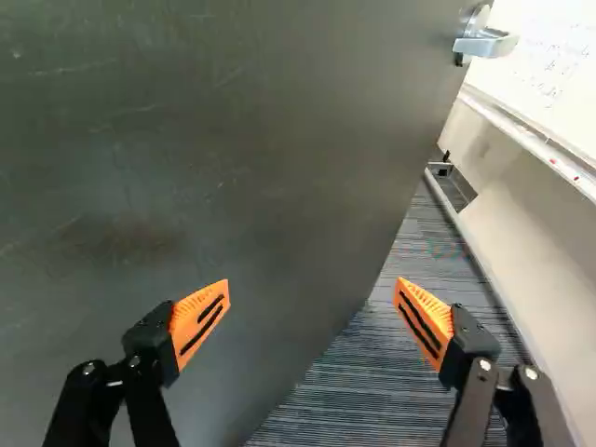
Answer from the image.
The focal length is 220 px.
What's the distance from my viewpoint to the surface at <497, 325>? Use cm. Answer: about 102.0 cm
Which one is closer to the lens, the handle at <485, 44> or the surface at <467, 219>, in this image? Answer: the handle at <485, 44>
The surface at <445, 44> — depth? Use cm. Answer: about 32.5 cm
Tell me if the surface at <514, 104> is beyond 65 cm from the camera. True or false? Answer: true
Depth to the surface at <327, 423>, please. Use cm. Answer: about 78.0 cm
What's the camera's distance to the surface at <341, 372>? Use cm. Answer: about 89.1 cm
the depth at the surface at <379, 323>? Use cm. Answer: about 102.6 cm
